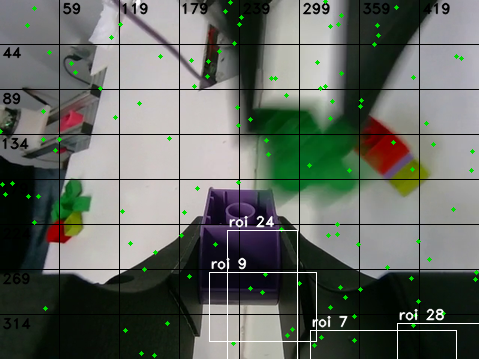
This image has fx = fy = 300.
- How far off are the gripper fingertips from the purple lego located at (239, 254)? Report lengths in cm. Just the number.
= 3.4
